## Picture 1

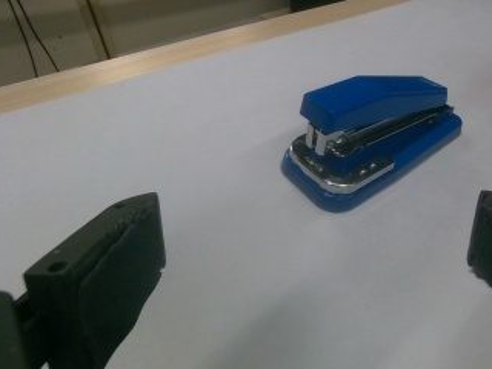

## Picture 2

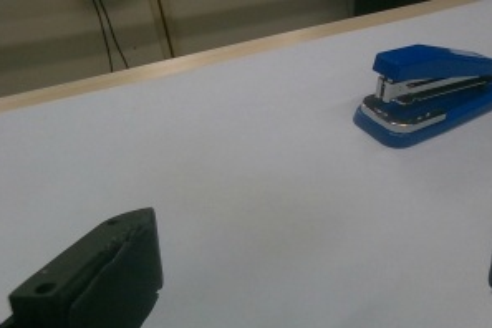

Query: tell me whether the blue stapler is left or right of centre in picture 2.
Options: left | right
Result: right
